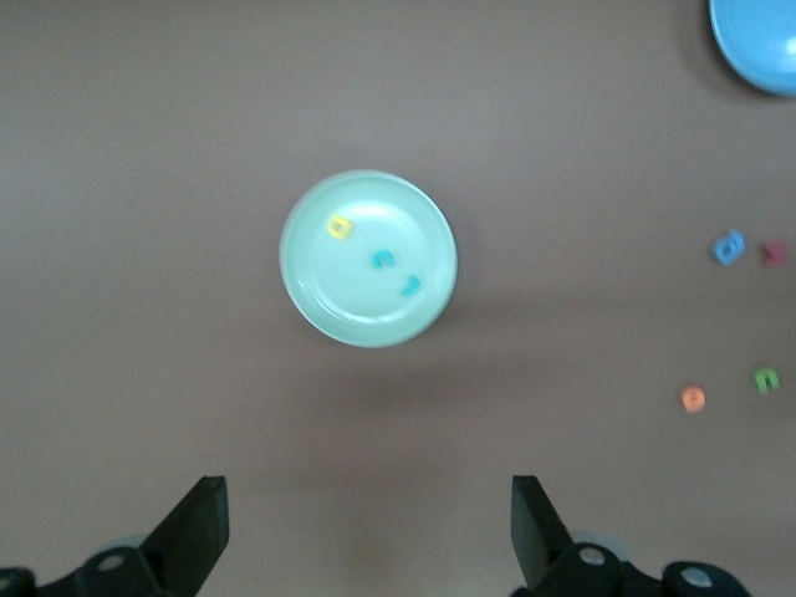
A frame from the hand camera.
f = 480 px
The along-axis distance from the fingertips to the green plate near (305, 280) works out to 15.8 inches.
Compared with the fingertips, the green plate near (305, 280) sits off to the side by 4.0 inches to the left.
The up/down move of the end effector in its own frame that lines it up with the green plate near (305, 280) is 2.1 inches up.
